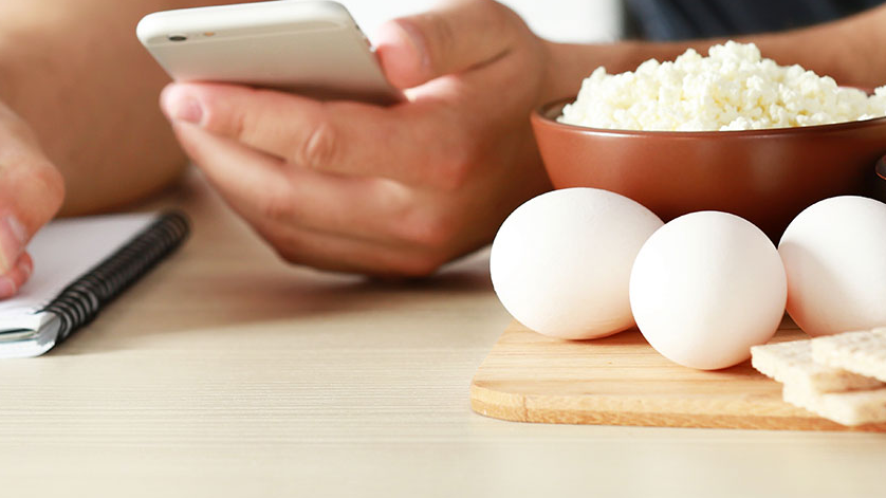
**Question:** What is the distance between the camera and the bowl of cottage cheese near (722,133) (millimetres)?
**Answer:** 651 mm

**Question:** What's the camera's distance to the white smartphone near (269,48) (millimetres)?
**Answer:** 696 mm

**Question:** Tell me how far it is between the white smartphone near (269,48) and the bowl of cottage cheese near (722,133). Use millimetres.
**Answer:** 160 mm

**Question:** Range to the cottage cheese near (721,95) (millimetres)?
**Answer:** 670 mm

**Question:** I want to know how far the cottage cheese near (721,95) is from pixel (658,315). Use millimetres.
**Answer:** 103 mm

